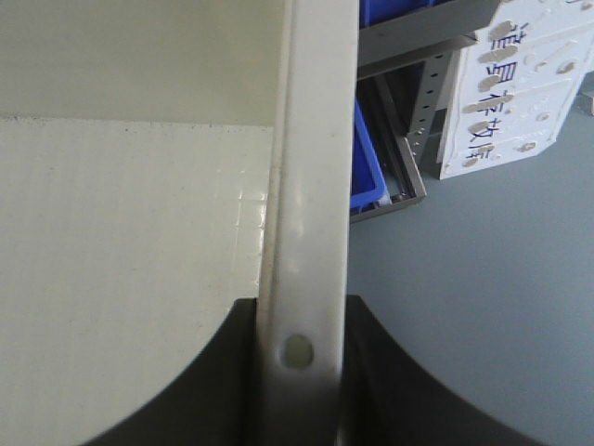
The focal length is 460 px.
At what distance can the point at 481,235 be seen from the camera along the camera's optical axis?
111.5 centimetres

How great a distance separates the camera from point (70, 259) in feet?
1.009

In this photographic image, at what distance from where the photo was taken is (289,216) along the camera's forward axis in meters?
0.089

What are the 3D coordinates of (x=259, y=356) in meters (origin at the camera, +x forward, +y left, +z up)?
(0.084, 0.007, -0.027)

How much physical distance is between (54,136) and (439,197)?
1033 millimetres

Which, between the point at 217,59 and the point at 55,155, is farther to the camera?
the point at 55,155

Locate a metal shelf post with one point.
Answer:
[413,139]

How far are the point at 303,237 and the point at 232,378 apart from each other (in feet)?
0.092

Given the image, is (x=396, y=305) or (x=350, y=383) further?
(x=396, y=305)

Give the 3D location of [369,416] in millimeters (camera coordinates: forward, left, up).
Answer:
(71, -11, -32)

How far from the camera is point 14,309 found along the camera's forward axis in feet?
1.012

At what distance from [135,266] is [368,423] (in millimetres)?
247

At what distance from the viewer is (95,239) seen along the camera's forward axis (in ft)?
1.011

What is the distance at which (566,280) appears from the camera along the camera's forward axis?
3.820ft

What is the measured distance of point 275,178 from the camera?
0.093 metres

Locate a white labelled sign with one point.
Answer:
(520, 84)

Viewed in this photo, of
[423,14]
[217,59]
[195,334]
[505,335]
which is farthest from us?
[505,335]

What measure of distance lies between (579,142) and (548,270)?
1.263ft

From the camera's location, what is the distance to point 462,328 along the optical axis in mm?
1037
